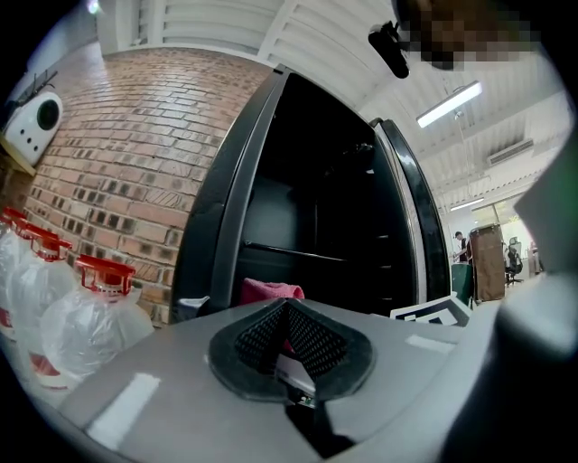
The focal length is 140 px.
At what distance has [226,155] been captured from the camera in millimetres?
93

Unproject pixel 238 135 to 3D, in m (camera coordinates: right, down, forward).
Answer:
(-0.050, -0.095, 0.114)

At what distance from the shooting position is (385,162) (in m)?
0.312

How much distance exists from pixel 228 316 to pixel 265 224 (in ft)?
1.231

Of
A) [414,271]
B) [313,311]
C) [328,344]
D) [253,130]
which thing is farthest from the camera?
[414,271]

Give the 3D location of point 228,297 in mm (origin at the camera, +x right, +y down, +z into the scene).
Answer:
(-46, 49, 90)

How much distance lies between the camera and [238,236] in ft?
0.298

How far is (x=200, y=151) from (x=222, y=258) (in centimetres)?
58.4

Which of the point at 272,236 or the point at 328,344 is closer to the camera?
the point at 328,344

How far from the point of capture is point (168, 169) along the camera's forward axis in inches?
15.00

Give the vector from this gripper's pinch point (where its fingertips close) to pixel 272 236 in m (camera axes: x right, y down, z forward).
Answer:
(-0.065, -0.035, 0.329)

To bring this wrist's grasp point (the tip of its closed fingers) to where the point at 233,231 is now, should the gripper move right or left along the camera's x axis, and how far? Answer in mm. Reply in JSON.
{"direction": "left", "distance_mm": 44}

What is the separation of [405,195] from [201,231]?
1.268 ft

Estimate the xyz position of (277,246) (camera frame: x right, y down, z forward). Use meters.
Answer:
(-0.039, 0.051, 0.438)

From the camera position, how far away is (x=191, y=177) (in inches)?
16.34

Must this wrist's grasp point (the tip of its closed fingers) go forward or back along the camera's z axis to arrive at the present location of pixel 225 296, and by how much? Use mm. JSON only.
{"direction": "back", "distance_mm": 20}

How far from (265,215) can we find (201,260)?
0.379 meters

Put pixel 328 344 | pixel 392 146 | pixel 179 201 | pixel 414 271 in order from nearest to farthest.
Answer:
pixel 328 344
pixel 414 271
pixel 392 146
pixel 179 201

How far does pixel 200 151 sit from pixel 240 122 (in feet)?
1.626

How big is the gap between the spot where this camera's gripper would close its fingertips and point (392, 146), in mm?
458

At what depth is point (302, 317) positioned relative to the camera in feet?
0.277

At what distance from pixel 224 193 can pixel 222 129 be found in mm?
665

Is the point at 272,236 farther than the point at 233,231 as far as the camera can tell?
Yes

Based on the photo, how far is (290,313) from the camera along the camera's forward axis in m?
0.098

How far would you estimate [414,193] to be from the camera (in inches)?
9.56

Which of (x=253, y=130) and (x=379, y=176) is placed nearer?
(x=253, y=130)

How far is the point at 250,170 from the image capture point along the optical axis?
3.89 inches
